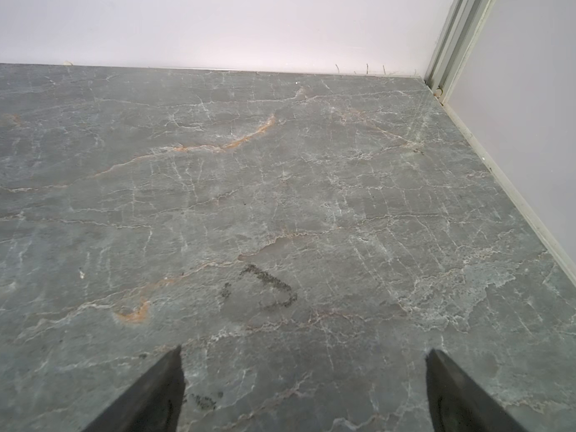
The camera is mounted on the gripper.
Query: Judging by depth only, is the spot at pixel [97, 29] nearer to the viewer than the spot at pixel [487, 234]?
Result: no
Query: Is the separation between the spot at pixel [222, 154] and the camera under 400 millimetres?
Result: yes
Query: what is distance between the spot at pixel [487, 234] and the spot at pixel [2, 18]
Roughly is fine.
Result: The spot at pixel [2, 18] lies at a distance from the spot at pixel [487, 234] of about 577 millimetres.
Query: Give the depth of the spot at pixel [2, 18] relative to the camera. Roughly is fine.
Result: The spot at pixel [2, 18] is at a depth of 352 millimetres.
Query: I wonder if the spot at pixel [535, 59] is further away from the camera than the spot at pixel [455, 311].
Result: yes
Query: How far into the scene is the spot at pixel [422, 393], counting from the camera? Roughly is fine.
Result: The spot at pixel [422, 393] has a depth from the camera of 152 millimetres.
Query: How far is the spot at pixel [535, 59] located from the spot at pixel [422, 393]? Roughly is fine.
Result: The spot at pixel [422, 393] lies at a distance from the spot at pixel [535, 59] of about 327 millimetres.
